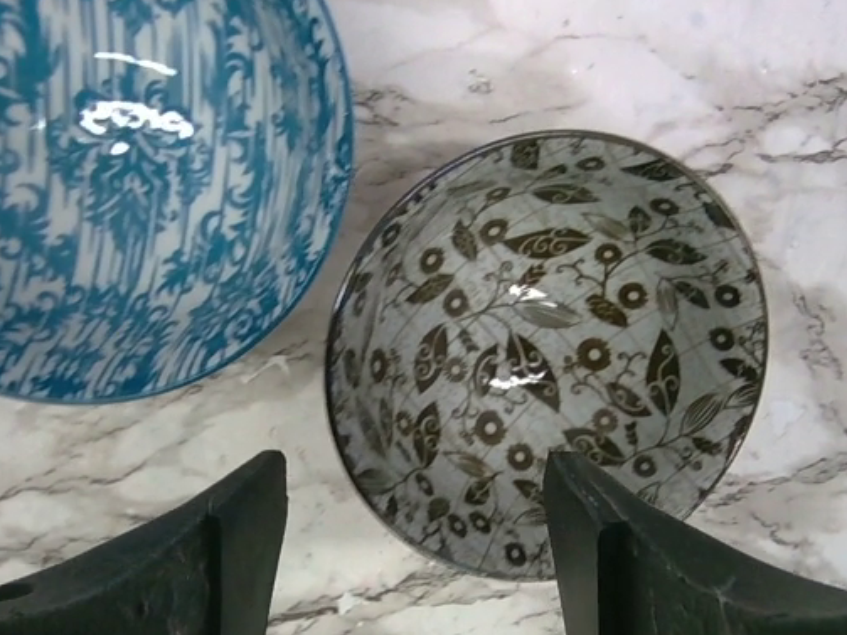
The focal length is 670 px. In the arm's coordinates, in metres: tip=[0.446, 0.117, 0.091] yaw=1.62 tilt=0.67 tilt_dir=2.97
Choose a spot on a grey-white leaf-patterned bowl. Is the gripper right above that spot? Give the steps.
Grey-white leaf-patterned bowl: at (554, 344)
Where the gripper would land: (393, 408)
Error right in the image ≈ 0.055 m
Error up in the image ≈ 0.013 m
Image right, in the arm's axes = (cos(yaw), sin(yaw)) = (cos(1.62), sin(1.62)) = (-0.049, 0.999)
Image up, in the arm's axes = (-sin(yaw), cos(yaw)) = (-0.999, -0.049)
Move = error right × image right + error up × image up = 0.055 × (-0.049, 0.999) + 0.013 × (-0.999, -0.049) = (-0.016, 0.054) m
Target = tip + move = (0.446, 0.117) + (-0.016, 0.054) = (0.430, 0.171) m
Distance to move = √((-0.016)² + 0.054²) = 0.056 m
Lined up (within 0.02 m)? 0.056 ≥ 0.02, so no
